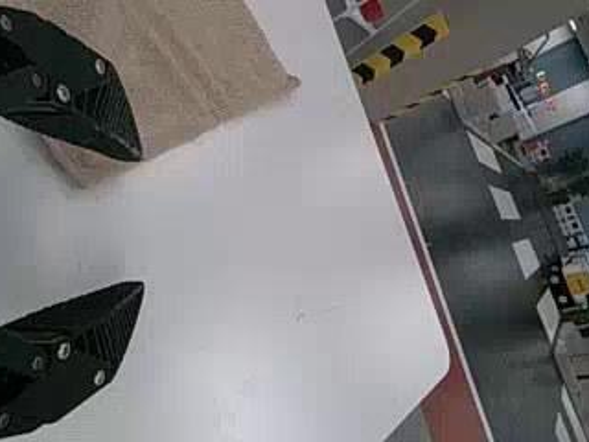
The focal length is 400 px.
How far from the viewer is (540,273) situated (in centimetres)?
719.7

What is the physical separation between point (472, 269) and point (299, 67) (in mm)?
3822

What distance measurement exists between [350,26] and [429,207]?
5.842 ft

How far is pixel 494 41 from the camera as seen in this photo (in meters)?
2.338

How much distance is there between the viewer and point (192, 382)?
0.261 m

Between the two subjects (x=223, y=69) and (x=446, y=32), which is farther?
(x=446, y=32)

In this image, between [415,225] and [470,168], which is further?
[470,168]

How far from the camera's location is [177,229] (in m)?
0.296

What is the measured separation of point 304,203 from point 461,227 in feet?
13.274

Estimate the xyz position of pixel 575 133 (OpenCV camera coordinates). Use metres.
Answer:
(8.674, -2.706, 12.426)

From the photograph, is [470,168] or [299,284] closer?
[299,284]

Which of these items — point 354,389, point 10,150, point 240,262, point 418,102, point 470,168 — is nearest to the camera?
point 10,150

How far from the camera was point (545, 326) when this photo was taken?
5874mm

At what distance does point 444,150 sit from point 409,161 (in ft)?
4.731

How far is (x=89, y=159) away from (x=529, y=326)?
5.816 m

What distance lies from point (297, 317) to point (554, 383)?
5984 millimetres

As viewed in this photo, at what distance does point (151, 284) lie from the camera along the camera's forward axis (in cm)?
26.5

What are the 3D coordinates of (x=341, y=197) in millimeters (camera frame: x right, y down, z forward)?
(59, -29, 505)

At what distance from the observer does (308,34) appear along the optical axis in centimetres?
60.5

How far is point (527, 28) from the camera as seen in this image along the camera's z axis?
230.8cm

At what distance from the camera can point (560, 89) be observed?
12322 mm

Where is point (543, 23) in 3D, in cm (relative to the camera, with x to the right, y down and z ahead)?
(143.1, -113.7, 230.0)

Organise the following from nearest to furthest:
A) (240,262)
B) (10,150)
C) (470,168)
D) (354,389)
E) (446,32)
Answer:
(10,150), (240,262), (354,389), (446,32), (470,168)
